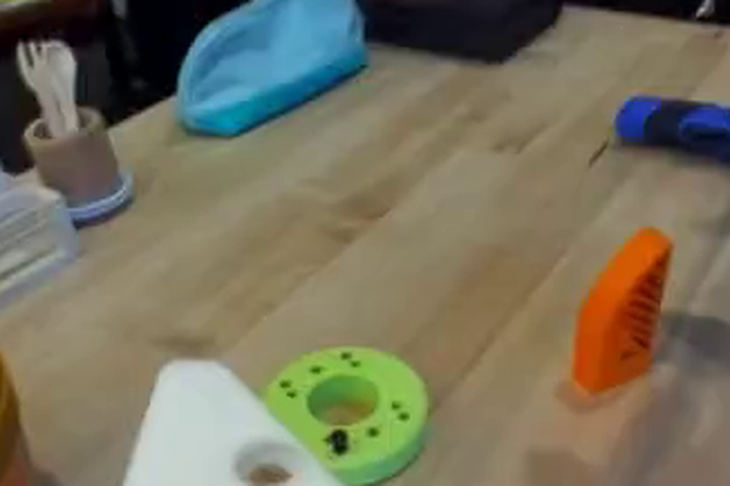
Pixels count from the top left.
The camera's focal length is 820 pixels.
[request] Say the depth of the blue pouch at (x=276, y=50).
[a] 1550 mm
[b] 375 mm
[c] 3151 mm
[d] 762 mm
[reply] d
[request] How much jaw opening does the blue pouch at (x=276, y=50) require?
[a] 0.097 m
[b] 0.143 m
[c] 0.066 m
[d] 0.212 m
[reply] a
